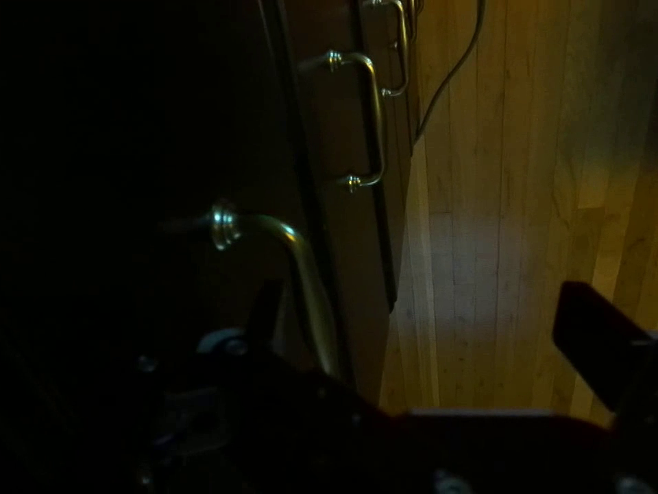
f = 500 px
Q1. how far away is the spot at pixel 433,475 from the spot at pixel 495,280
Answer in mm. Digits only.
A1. 1497

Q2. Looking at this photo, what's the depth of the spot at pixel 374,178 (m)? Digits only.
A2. 0.393

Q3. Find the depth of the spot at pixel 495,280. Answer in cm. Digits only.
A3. 148.9

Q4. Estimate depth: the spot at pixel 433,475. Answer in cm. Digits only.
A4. 7.2

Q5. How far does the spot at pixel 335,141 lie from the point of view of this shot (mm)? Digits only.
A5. 351

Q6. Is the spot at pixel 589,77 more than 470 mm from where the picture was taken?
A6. Yes

